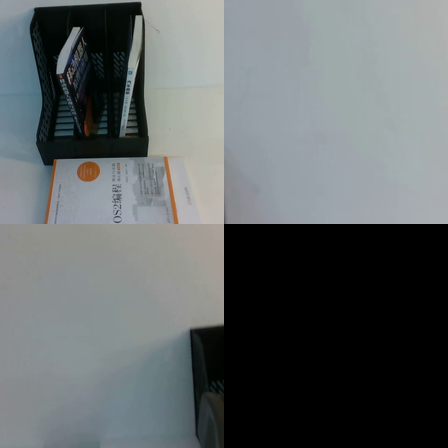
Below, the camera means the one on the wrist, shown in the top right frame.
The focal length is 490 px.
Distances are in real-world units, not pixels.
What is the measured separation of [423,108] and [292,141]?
15.9 centimetres

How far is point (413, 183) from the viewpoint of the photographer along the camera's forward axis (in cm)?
59.4

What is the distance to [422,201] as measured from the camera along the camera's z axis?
60.0cm

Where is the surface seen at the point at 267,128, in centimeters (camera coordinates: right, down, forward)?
(-8.1, 1.9, 59.0)

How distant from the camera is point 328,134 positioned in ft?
1.919

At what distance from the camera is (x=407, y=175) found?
23.29 inches

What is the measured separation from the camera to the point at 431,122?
566 mm

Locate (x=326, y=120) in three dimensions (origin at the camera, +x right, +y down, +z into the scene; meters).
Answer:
(-0.011, 0.010, 0.580)

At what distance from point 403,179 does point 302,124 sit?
13.7 centimetres

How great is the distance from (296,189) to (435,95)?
205 millimetres

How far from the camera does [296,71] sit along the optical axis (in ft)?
1.865

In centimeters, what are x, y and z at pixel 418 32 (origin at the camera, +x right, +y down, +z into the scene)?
(9.0, -8.7, 54.2)

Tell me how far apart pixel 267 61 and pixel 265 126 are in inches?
3.15

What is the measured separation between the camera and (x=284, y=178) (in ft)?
2.002

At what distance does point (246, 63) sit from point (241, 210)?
0.189m

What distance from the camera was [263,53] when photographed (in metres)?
0.567

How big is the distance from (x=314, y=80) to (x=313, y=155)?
0.092m

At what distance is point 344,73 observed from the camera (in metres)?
0.563
